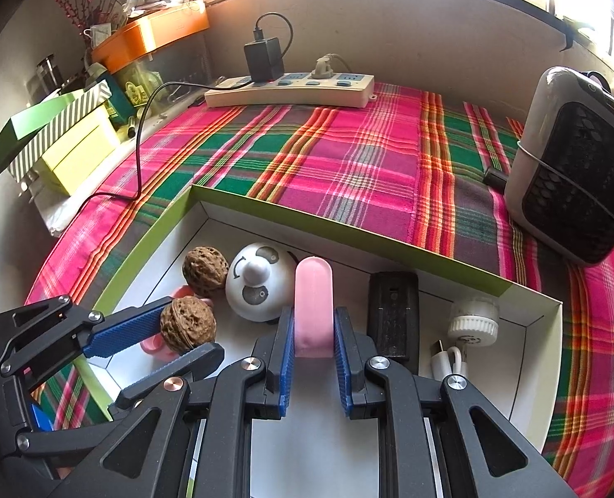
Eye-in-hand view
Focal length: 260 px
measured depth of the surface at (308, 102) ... 0.290 metres
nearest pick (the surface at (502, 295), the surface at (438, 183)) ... the surface at (502, 295)
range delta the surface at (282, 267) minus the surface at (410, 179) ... -0.056 metres
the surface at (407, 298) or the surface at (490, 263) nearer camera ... the surface at (407, 298)
